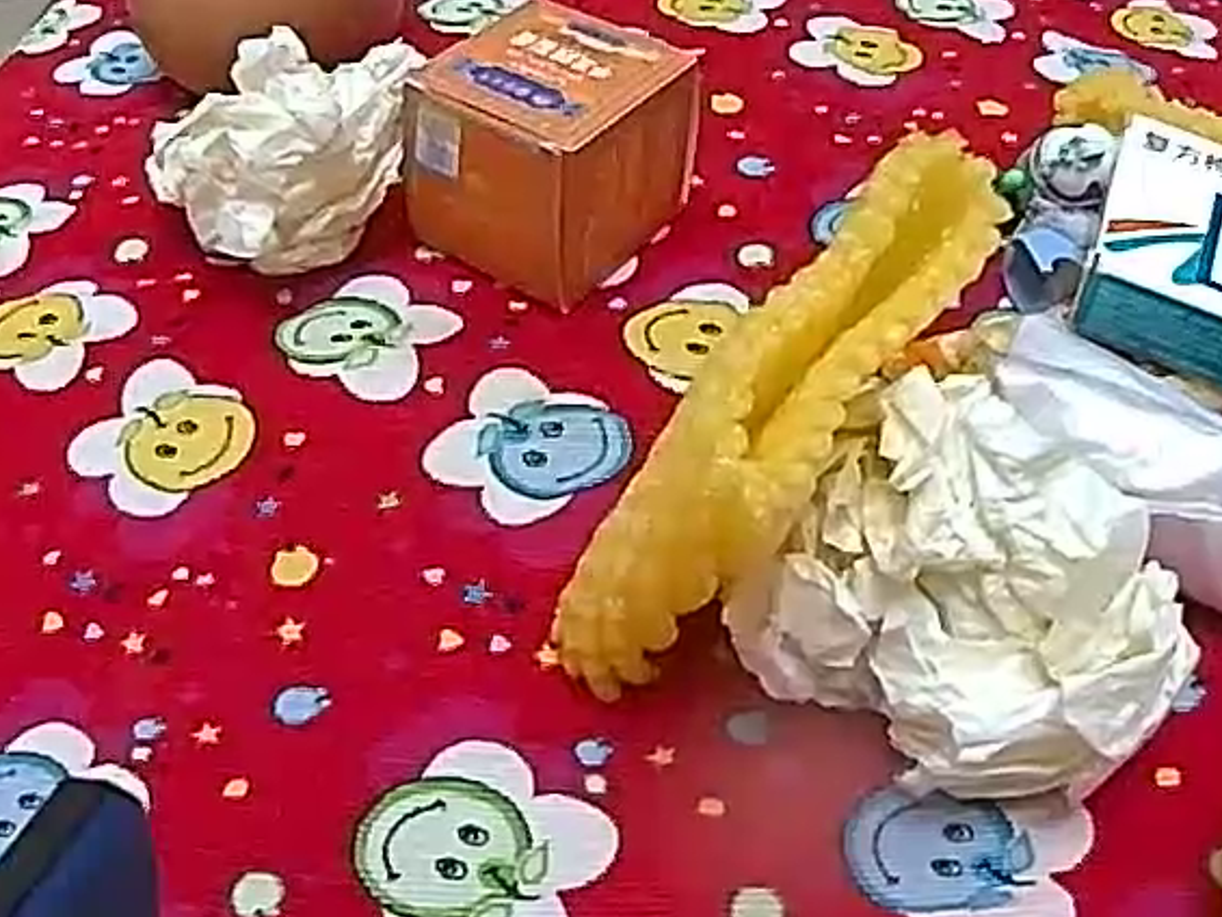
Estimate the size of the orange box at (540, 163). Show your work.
Physical span ≈ 6.1 cm
Opposite edges: (498, 282), (592, 18)
Span in pixels = √((592 - 498)² + (282 - 18)²) = 280 px
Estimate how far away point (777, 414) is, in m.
0.17
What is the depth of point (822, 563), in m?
0.19
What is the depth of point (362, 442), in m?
0.25
